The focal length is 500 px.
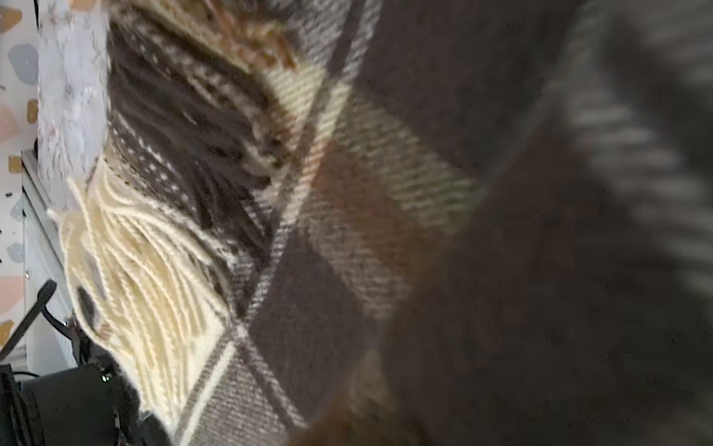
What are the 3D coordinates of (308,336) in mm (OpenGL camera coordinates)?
(-14, -30, -138)

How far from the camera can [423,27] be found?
0.11 meters

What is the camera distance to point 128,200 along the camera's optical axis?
192mm

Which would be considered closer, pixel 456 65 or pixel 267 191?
pixel 456 65

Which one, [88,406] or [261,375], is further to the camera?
[88,406]

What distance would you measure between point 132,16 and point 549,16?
13.6 cm

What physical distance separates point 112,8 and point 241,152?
0.07 m

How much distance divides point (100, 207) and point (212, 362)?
0.09m

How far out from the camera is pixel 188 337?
18.0 cm

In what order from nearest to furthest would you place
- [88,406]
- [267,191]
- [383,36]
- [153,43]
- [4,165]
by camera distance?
[383,36] < [267,191] < [153,43] < [88,406] < [4,165]

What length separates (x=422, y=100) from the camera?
0.11m

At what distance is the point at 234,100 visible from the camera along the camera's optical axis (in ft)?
0.49

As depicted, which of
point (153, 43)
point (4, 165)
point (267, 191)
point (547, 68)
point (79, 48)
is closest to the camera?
point (547, 68)

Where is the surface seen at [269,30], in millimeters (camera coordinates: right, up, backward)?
(-24, 47, -137)

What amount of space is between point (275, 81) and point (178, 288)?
0.278 ft

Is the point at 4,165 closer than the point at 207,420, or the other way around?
the point at 207,420

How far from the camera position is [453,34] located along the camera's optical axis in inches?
4.09

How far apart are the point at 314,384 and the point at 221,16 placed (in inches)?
3.94

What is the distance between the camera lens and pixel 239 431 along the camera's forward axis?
0.16 meters

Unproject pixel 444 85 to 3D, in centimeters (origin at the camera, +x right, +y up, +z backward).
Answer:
(1.6, 2.4, -10.7)

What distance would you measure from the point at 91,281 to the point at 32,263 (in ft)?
1.28

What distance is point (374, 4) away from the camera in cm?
11.6

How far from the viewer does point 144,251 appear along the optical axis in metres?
0.20
